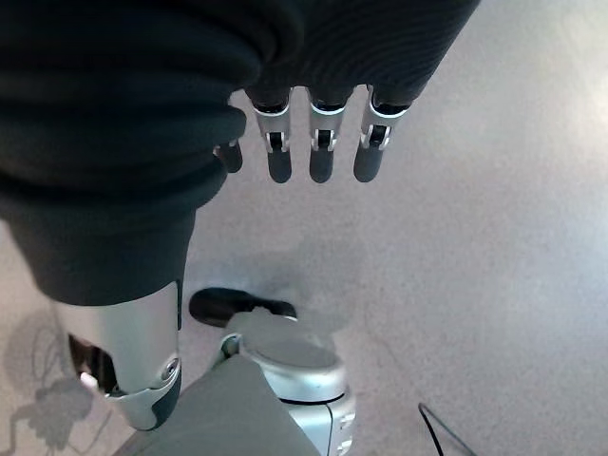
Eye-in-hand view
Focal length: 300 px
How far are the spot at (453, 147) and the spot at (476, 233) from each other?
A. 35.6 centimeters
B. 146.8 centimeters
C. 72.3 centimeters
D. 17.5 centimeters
D

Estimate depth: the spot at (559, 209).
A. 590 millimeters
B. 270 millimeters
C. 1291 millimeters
A

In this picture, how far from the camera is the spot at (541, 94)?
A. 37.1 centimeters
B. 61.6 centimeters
B

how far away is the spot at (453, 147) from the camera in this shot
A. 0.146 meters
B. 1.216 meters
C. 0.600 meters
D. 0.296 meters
C

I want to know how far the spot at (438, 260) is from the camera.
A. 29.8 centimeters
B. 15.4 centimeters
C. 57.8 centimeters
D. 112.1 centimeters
C

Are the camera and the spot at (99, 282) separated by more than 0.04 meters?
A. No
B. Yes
B

